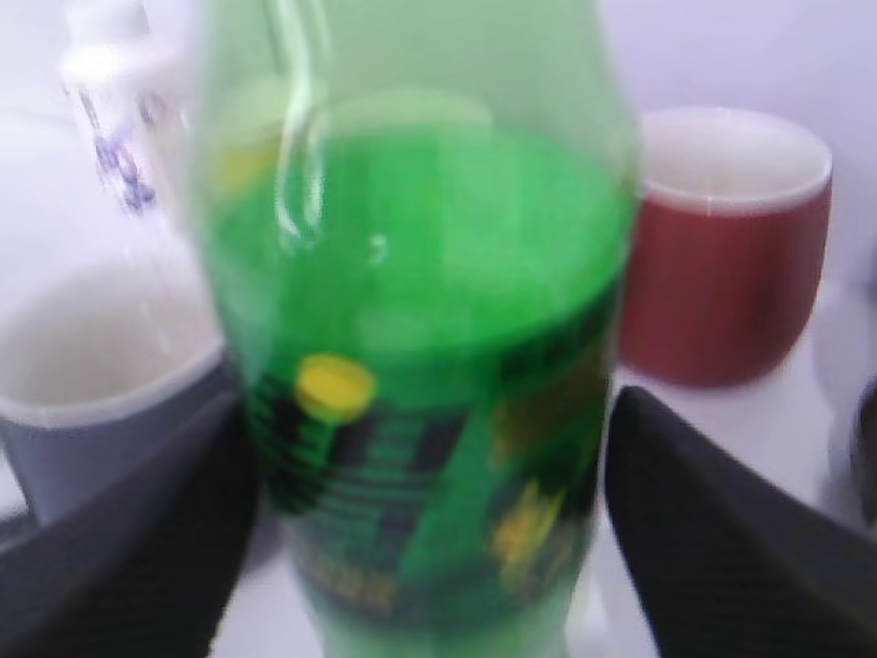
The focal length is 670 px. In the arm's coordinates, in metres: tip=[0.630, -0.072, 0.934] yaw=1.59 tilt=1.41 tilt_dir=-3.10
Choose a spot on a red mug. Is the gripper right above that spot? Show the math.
Red mug: pixel (726, 247)
Where the gripper would land: (461, 652)
Gap right in the picture ~ 0.083 m
Gap up in the picture ~ 0.078 m
Picture right, in the arm's axes = (cos(yaw), sin(yaw)) = (cos(1.59), sin(1.59)) = (-0.019, 1.000)
Picture up, in the arm's axes = (-sin(yaw), cos(yaw)) = (-1.000, -0.019)
Move = gap right * picture right + gap up * picture up = 0.083 * (-0.019, 1.000) + 0.078 * (-1.000, -0.019) = (-0.080, 0.082) m
New position = tip + move = (0.630, -0.072) + (-0.080, 0.082) = (0.550, 0.010) m
Distance to move = sqrt((-0.080)**2 + 0.082**2) = 0.115 m
Lined up (within 0.02 m)? 0.115 >= 0.02, so no
